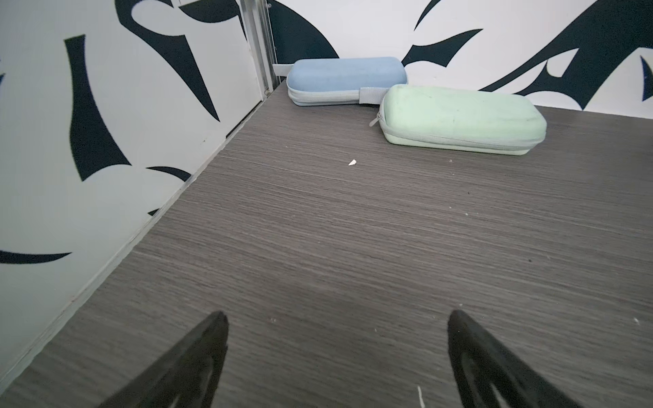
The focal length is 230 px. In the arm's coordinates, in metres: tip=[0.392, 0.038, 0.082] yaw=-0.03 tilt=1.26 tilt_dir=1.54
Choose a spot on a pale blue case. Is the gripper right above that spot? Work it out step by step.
Pale blue case: at (344, 76)
Spot straight below the gripper: (327, 364)
Offset right in the image ≈ 0.025 m
Offset up in the image ≈ 0.323 m
Image right, in the arm's axes = (cos(yaw), sin(yaw)) = (cos(-0.03), sin(-0.03)) = (1.000, -0.030)
Image up, in the arm's axes = (-sin(yaw), cos(yaw)) = (0.030, 1.000)
Move = offset right × image right + offset up × image up = 0.025 × (1.000, -0.030) + 0.323 × (0.030, 1.000) = (0.035, 0.322) m
New position = tip + move = (0.392, 0.038) + (0.035, 0.322) = (0.427, 0.360) m
Distance to move = √(0.035² + 0.322²) = 0.324 m
Lined up (within 0.02 m)? 0.324 ≥ 0.02, so no
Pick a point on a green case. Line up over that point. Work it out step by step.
Green case: at (459, 117)
Spot straight below the gripper: (327, 364)
Offset right in the image ≈ 0.148 m
Offset up in the image ≈ 0.208 m
Image right, in the arm's axes = (cos(yaw), sin(yaw)) = (cos(-0.03), sin(-0.03)) = (1.000, -0.030)
Image up, in the arm's axes = (-sin(yaw), cos(yaw)) = (0.030, 1.000)
Move = offset right × image right + offset up × image up = 0.148 × (1.000, -0.030) + 0.208 × (0.030, 1.000) = (0.154, 0.204) m
New position = tip + move = (0.392, 0.038) + (0.154, 0.204) = (0.546, 0.242) m
Distance to move = √(0.154² + 0.204²) = 0.256 m
Already lined up (within 0.02 m)? 0.256 ≥ 0.02, so no
